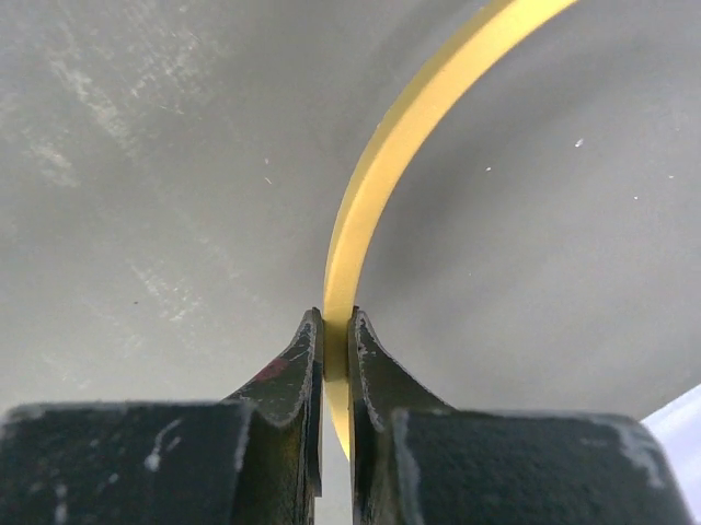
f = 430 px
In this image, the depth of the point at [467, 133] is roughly 17 cm.
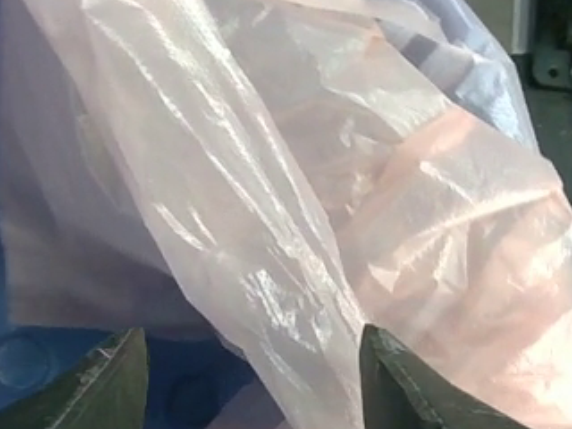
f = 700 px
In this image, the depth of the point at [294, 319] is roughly 15 cm.
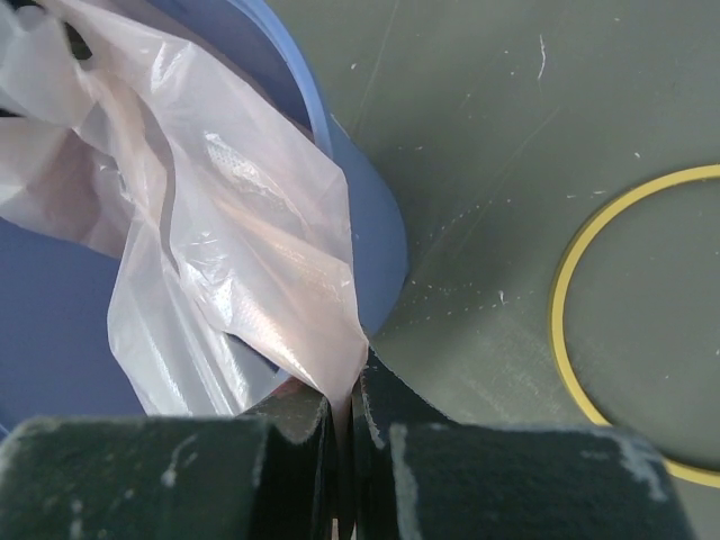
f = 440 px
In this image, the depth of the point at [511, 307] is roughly 40 cm.
